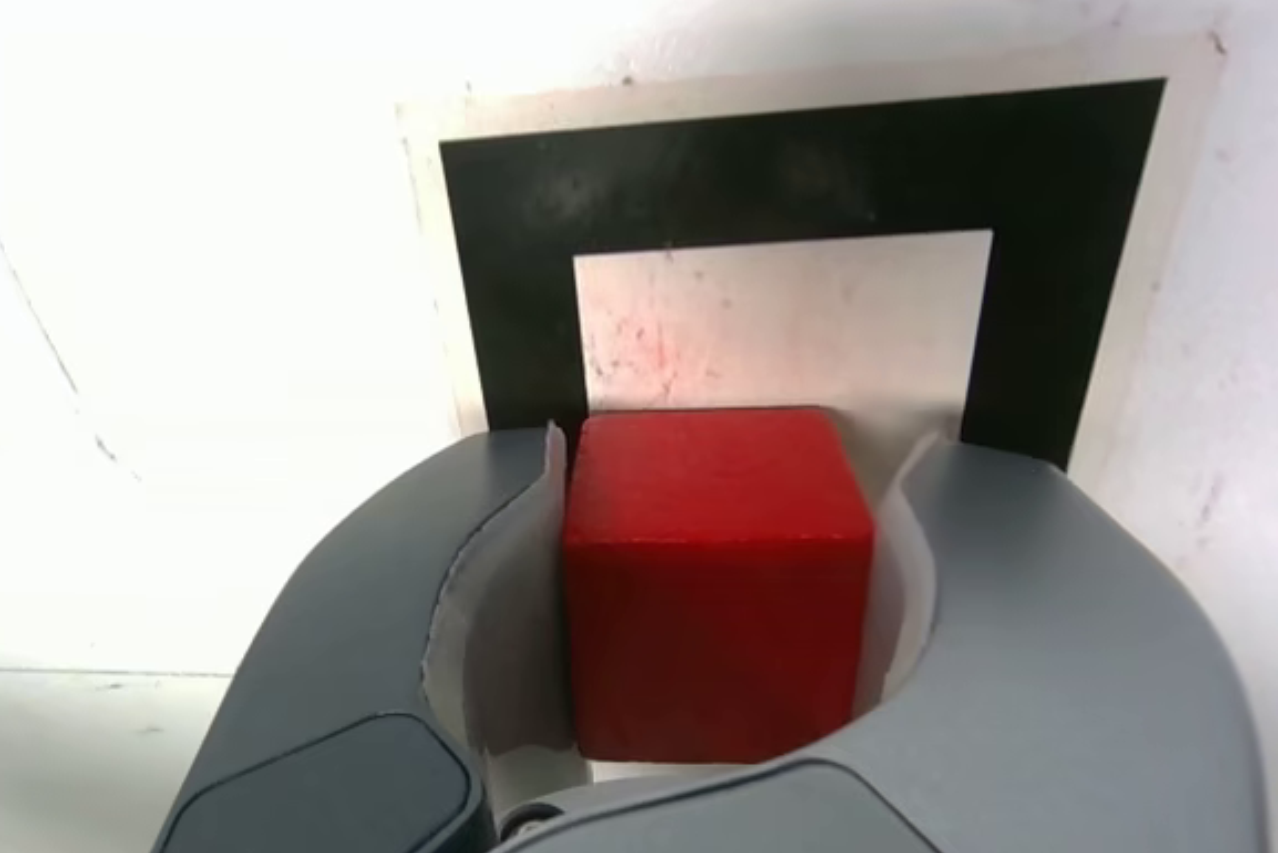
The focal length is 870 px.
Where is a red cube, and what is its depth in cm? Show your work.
Pixel: (716, 532)
Edge pixels: (565, 586), (867, 586)
Size in pixels = 867 - 565 = 302 px
Actual size: about 3.8 cm
Distance = focal length * actual size / size in pixels = 870 * 3.8 / 302 = 10.9 cm
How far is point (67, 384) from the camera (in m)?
0.160
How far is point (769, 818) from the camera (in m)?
0.060
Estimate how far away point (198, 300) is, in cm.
14.7
